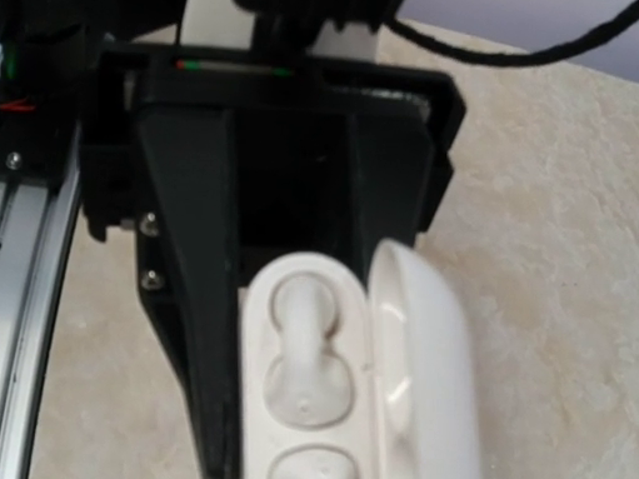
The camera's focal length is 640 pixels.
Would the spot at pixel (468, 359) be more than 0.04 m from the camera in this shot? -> Yep.
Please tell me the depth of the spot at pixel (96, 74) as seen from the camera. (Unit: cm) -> Somewhere near 14.7 cm.
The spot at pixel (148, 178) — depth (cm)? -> About 12.9 cm from the camera.
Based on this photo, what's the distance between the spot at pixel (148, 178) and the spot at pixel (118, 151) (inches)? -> Around 1.2 in.
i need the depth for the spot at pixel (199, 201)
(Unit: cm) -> 12.6 cm from the camera.
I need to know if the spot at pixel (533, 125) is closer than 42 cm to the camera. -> Nope.
